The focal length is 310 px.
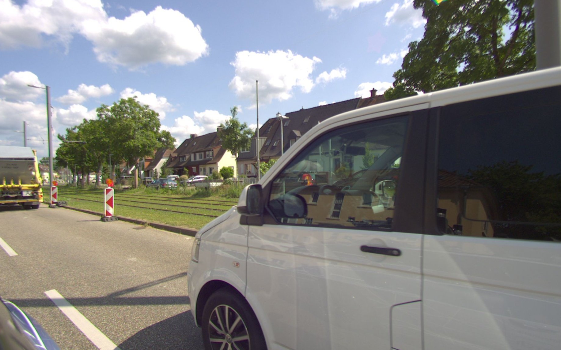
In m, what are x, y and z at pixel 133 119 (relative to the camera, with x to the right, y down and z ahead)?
(-17.26, -6.37, 35.35)

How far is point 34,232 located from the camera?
876 cm

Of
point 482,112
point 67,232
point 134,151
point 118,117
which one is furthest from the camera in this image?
point 134,151

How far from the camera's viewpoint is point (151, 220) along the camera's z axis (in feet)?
33.8

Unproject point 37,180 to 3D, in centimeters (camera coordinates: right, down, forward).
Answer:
(-1308, 30, 1616)

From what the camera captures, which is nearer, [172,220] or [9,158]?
[172,220]

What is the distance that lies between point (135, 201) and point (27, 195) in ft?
25.2

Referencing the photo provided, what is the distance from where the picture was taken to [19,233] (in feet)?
28.6

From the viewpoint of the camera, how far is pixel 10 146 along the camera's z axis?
1528cm

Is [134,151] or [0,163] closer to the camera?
[0,163]

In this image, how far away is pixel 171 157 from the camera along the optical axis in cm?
6317

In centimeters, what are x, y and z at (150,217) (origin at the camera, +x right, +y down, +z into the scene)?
(-477, 153, 1106)

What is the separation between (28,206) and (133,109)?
23.3 m

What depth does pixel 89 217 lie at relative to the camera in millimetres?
12477

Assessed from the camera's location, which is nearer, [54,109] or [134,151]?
[54,109]

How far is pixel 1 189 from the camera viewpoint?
47.5ft

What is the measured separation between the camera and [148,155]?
112 ft

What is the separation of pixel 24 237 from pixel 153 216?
4.13 metres

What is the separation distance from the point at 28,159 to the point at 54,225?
9.94 meters

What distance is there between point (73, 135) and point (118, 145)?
27.9m

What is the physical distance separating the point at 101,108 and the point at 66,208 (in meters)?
22.4

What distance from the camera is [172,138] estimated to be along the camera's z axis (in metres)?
38.3

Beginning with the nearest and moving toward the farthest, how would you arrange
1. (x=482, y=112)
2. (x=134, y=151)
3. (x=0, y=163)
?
(x=482, y=112) < (x=0, y=163) < (x=134, y=151)
